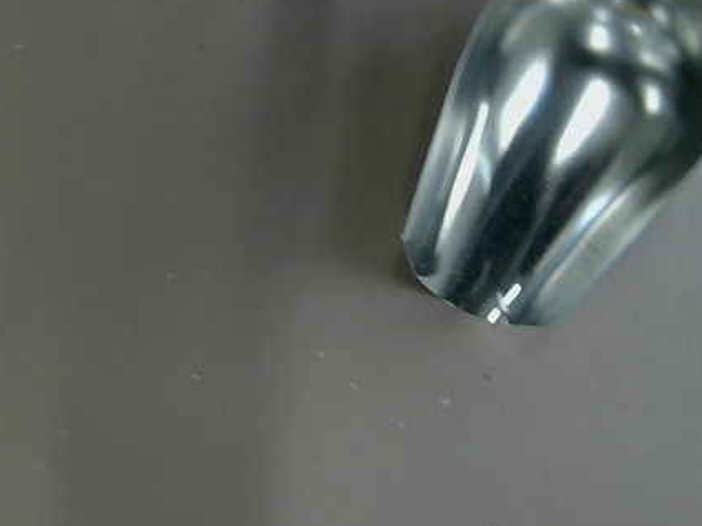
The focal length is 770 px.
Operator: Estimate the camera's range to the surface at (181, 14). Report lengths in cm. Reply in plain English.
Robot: It's 32.2 centimetres away.
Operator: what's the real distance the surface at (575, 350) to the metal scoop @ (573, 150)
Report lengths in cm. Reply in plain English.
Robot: Close to 8.5 centimetres.
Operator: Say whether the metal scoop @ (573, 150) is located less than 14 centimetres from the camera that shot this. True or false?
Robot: False.
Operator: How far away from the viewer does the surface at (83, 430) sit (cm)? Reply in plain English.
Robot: The camera is 32.3 centimetres from the surface at (83, 430).
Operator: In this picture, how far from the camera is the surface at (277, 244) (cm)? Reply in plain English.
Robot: The depth is 32.3 centimetres.
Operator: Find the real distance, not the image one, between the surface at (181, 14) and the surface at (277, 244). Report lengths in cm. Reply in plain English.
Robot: About 10.6 centimetres.
